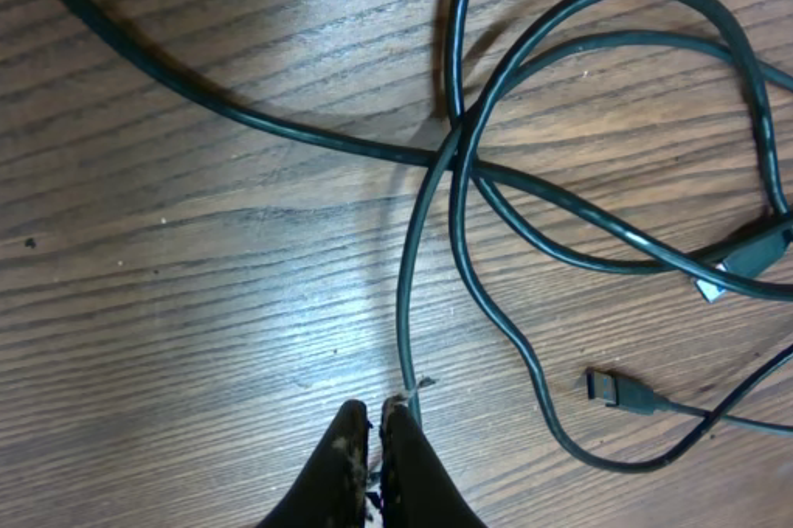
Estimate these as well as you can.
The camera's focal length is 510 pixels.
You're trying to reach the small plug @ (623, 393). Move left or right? right
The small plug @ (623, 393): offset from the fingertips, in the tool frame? Right: 11.1 cm, down: 8.8 cm, forward: 10.6 cm
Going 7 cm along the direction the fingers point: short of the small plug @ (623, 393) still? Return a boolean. True
